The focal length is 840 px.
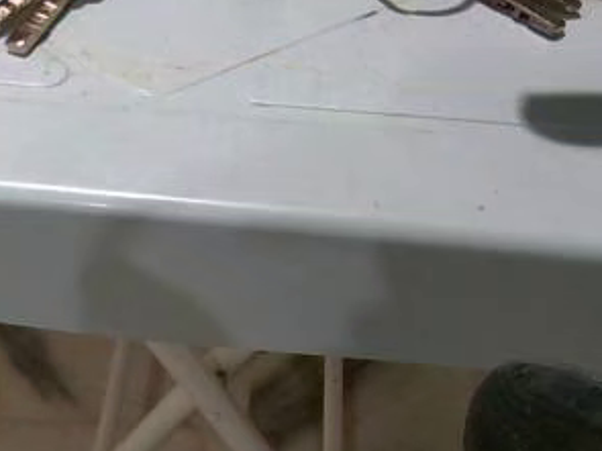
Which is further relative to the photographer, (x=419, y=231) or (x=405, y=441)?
(x=405, y=441)

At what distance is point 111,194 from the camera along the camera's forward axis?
16.7cm

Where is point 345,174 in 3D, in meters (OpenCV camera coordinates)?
(0.009, -0.010, 0.177)

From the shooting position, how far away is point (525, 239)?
16.8cm

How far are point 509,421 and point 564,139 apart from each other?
4.15 inches

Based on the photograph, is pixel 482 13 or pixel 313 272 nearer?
pixel 313 272

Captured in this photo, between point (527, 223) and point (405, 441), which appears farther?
point (405, 441)

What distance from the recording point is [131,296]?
17.3 centimetres

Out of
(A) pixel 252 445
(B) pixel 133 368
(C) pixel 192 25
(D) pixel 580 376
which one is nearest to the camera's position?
(D) pixel 580 376

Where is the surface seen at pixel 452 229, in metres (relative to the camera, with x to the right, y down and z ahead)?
(0.029, 0.001, 0.168)

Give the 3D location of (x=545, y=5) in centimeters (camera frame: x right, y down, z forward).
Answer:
(5.8, -5.3, 22.0)

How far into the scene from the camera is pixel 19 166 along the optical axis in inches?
6.72

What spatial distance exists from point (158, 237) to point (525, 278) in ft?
0.238

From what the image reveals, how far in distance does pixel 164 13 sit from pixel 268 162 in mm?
60

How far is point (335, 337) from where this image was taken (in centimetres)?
17.9

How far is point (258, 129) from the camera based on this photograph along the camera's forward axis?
0.607 feet

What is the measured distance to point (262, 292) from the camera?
0.566 ft

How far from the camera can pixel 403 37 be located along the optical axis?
0.697 feet

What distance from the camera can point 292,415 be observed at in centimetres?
90.6

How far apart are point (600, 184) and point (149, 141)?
0.305 ft

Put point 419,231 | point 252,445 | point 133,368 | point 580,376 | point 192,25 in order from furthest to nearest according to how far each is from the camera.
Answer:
point 133,368
point 252,445
point 192,25
point 419,231
point 580,376

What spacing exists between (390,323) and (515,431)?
0.267 ft

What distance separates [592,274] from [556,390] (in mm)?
81
